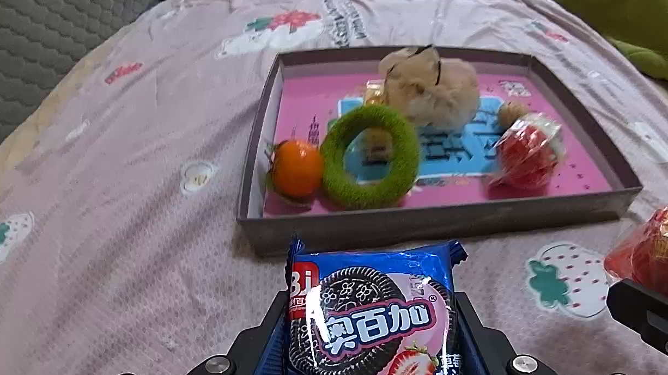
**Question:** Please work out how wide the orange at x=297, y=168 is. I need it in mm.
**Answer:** Around 34 millimetres across.

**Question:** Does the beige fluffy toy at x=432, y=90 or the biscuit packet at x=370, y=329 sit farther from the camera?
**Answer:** The beige fluffy toy is more distant.

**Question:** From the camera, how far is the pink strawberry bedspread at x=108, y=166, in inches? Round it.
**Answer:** About 10 inches.

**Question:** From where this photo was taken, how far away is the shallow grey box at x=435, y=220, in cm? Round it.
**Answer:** Roughly 20 centimetres.

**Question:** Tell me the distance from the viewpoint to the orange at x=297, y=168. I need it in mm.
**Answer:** That's 209 millimetres.

